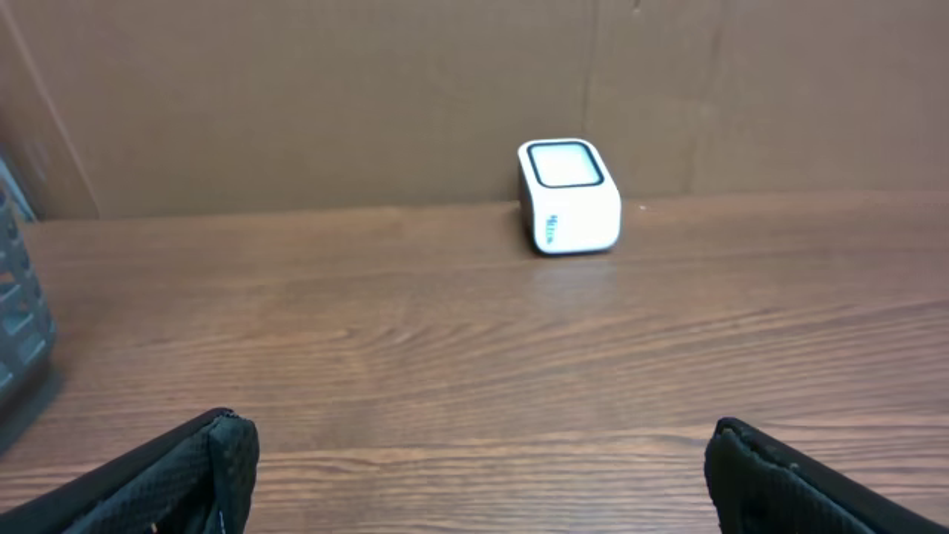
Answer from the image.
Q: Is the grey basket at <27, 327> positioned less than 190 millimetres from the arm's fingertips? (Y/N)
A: N
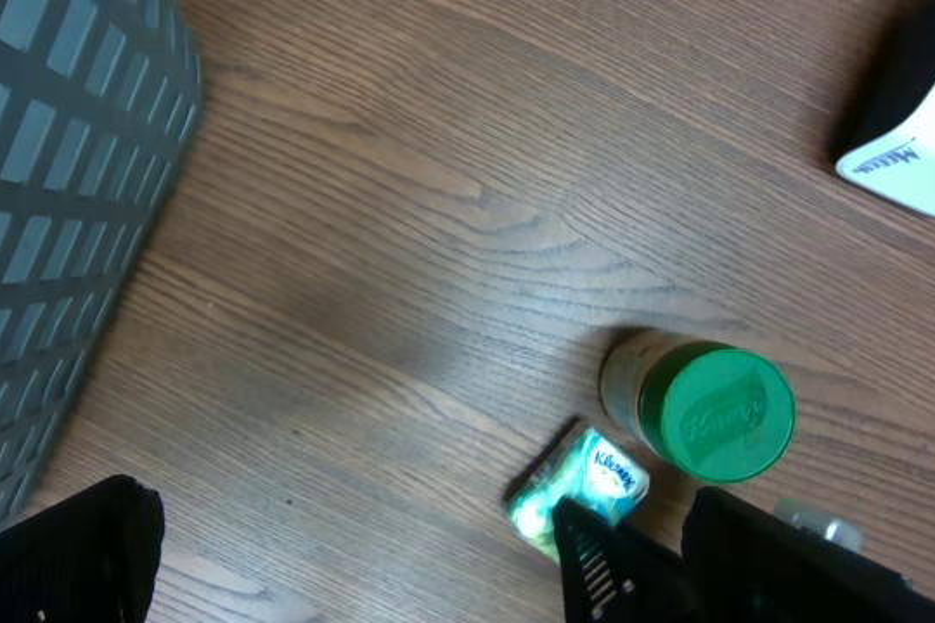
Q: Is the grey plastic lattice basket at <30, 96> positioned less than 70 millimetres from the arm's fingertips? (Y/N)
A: N
